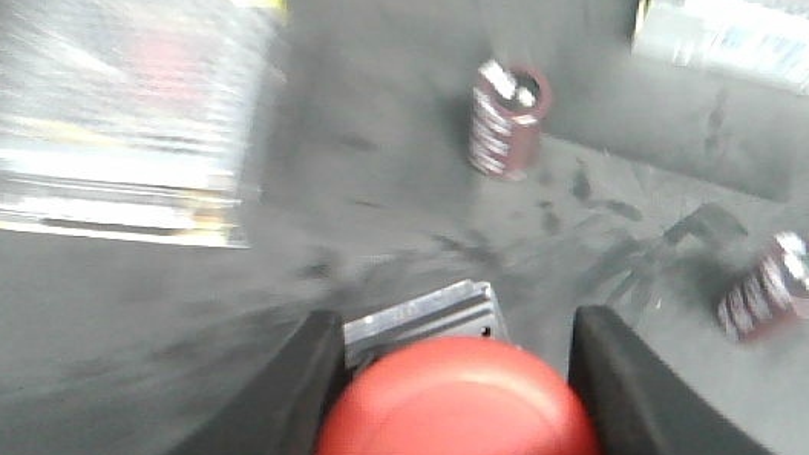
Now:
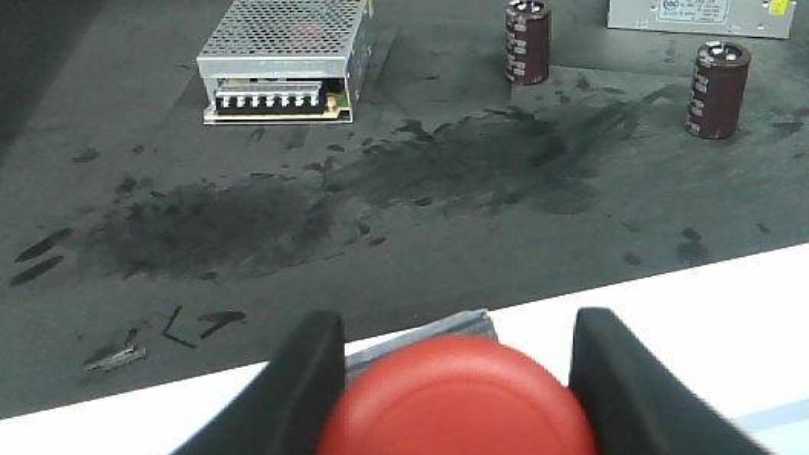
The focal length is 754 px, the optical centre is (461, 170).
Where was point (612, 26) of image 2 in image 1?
[638, 52]
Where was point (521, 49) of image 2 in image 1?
[501, 150]
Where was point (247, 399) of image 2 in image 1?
on the gripper
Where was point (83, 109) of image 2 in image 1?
out of view
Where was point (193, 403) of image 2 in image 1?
out of view
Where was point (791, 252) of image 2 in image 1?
out of view
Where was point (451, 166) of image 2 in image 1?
hidden
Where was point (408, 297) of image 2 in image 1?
out of view
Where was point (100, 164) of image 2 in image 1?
out of view
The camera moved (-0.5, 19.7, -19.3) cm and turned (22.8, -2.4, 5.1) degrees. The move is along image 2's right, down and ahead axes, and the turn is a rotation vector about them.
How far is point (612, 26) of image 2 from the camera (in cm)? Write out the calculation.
Match in image 1: (638, 52)
Lens distortion: small
With the camera's turn undone = (638, 52) rotated by (-22.8, 2.4, -5.1) degrees = (677, 339)
Parallax in y = 339 − 26 = 313 px
Pixels from centre = 339 − 170 = 169 px
Depth = (focal length × move down − pixels from centre × move ahead) ÷ parallax = (754 × 19.7 − 169 × (-19.3)) ÷ 313 = (14853.8 − (-3261.7)) ÷ 313 = 18115.5 ÷ 313 = 57.9 cm
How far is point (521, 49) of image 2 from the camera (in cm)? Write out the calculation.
Match in image 1: (501, 150)
Lens distortion: small
With the camera's turn undone = (501, 150) rotated by (-22.8, 2.4, -5.1) degrees = (549, 458)
Parallax in y = 458 − 49 = 409 px
Pixels from centre = 458 − 170 = 288 px
Depth = (focal length × move down − pixels from centre × move ahead) ÷ parallax = (754 × 19.7 − 288 × (-19.3)) ÷ 409 = (14853.8 − (-5558.4)) ÷ 409 = 20412.2 ÷ 409 = 49.9 cm
